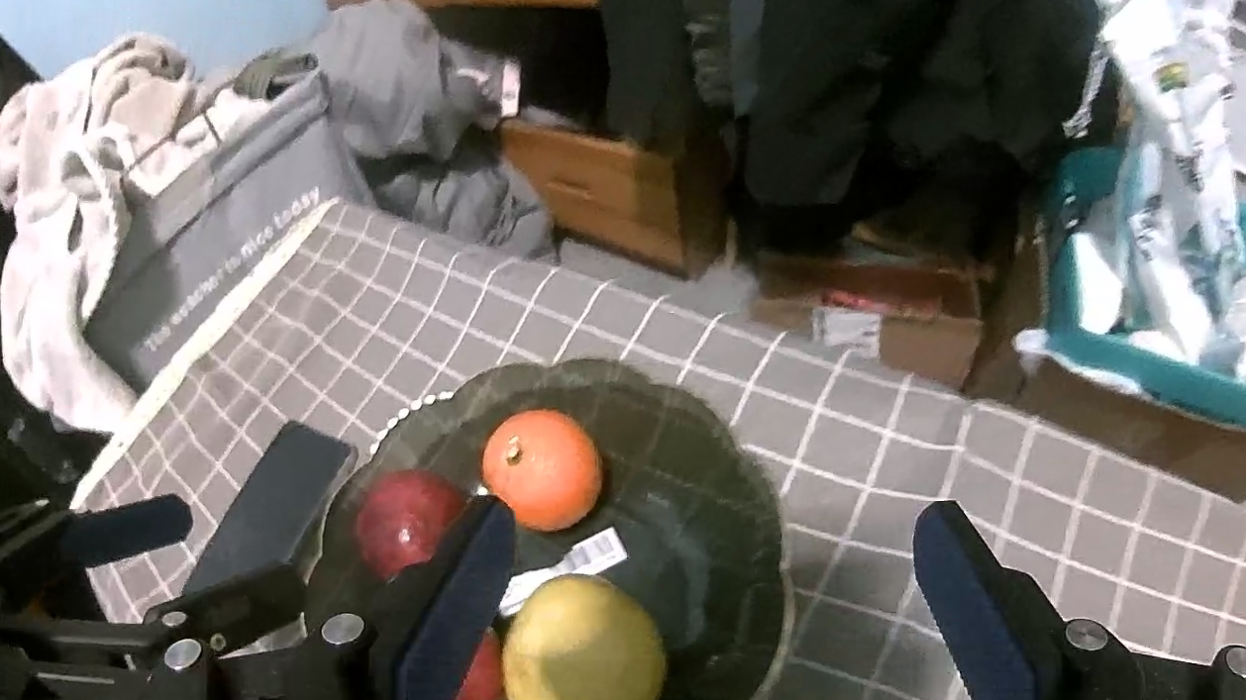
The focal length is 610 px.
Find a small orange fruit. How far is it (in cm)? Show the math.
Position in the image: (542, 461)
Opposite edges: (503, 423), (586, 515)
Apparent size = √((586 − 503)² + (515 − 423)²) = 124 px
Physical size ≈ 6.2 cm
Depth = focal length × physical size ÷ apparent size = 610 × 6.2 ÷ 124 = 30.5 cm
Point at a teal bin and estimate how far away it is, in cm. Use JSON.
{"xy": [1219, 394], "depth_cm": 35.5}
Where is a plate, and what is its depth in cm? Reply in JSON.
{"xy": [696, 515], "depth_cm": 29.8}
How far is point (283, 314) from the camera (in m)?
0.417
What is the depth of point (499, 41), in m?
0.875
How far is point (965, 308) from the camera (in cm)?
66.6
